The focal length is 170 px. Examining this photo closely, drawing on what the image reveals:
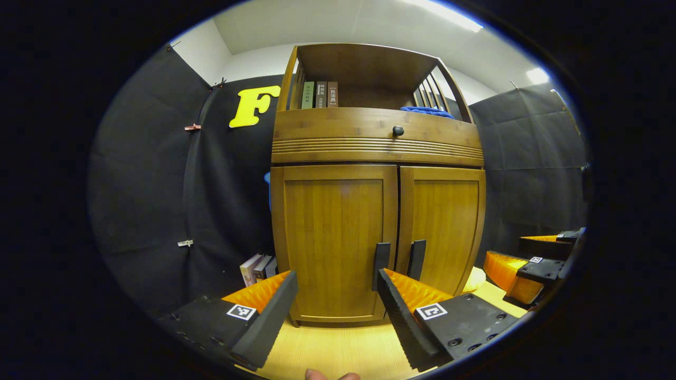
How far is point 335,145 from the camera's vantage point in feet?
1.112

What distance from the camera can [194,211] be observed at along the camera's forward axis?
0.649 meters

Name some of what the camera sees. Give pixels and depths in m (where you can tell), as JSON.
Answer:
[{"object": "blue cloth", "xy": [426, 111]}, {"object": "shoe cabinet", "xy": [377, 153], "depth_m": 0.339}, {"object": "pale wooden floor", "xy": [338, 349]}]

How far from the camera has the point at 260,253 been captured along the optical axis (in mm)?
745

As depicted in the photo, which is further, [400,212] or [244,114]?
[244,114]

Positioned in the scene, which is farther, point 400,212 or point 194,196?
point 194,196

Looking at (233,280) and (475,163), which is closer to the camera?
(475,163)

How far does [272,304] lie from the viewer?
3.23 inches

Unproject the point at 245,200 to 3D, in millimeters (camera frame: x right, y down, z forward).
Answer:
(-445, 38, 742)

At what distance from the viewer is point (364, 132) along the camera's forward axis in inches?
13.42

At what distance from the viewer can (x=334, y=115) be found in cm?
34.3

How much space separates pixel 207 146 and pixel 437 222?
42.27 inches

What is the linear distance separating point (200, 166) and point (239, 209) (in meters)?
0.363

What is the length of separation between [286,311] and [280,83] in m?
1.112

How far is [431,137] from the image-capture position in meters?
0.338

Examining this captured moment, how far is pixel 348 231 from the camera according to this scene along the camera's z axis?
342 millimetres

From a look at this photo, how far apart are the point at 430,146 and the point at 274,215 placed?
39.3cm

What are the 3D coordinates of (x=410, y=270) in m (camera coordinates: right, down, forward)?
(0.175, 0.207, 0.335)
